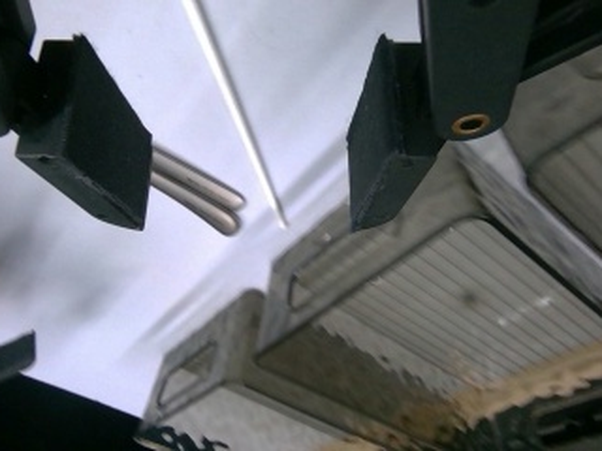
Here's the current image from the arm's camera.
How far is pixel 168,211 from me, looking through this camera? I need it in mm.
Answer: 267 millimeters
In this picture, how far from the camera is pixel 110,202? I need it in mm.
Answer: 84 millimeters
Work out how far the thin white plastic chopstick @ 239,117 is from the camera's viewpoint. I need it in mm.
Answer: 220 millimeters
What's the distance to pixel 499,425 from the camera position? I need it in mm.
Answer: 358 millimeters
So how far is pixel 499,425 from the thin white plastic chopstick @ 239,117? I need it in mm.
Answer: 338 millimeters
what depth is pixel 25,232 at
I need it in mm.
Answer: 287 millimeters
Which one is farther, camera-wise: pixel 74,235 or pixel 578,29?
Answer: pixel 74,235
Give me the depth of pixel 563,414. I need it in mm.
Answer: 329 millimeters
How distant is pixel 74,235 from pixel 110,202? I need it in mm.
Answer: 237 millimeters
